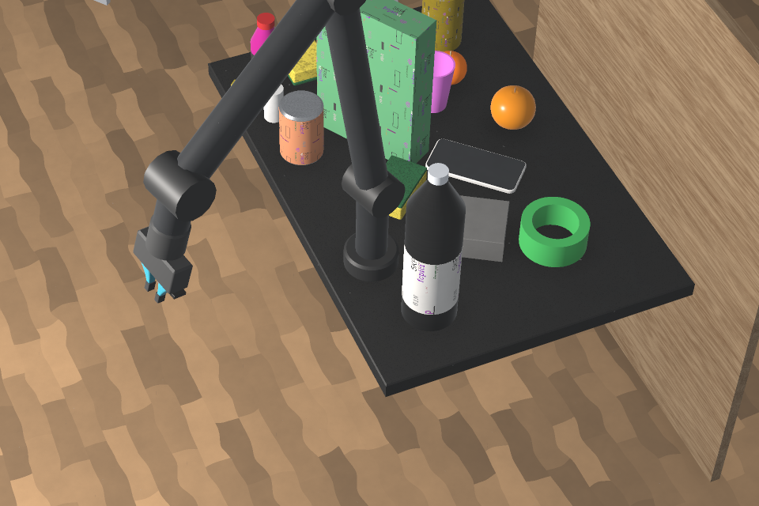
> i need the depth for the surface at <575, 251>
2.92 metres
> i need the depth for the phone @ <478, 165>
3.07 metres
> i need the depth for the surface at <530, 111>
3.10 metres
